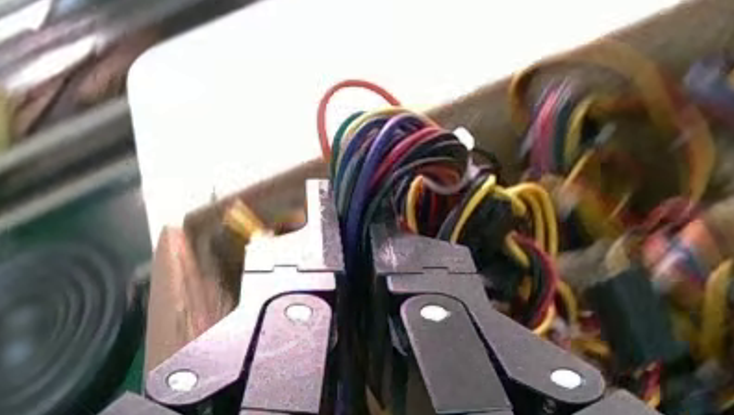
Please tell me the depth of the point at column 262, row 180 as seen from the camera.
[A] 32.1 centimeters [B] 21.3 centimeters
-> [A] 32.1 centimeters
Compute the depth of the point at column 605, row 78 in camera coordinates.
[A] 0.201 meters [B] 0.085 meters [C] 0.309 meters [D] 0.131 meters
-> [C] 0.309 meters
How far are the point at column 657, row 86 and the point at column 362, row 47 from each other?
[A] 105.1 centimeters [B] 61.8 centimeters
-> [B] 61.8 centimeters
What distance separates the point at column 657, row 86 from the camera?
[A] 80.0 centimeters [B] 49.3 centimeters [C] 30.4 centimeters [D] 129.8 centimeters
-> [C] 30.4 centimeters
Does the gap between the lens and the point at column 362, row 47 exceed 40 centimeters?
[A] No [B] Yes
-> [B] Yes
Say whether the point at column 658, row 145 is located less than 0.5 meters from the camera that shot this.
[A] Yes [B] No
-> [A] Yes
